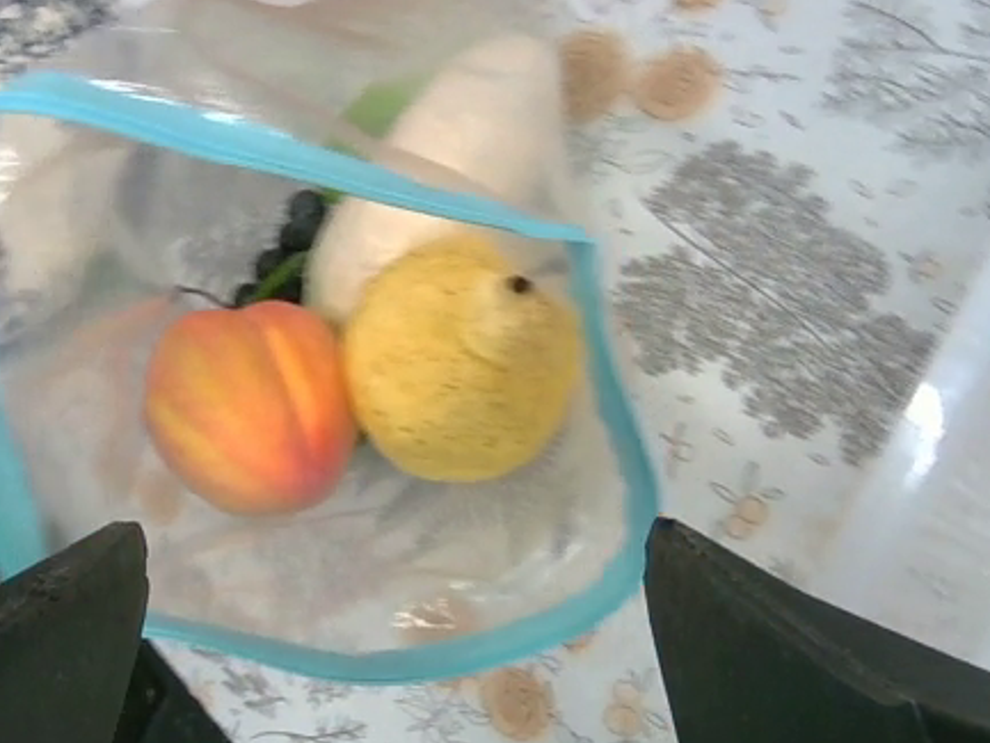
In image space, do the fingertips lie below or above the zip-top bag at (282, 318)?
Below
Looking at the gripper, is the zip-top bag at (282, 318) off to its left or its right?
Left
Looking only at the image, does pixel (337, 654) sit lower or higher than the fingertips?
Lower
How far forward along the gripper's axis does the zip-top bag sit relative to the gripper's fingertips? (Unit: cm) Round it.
About 13 centimetres
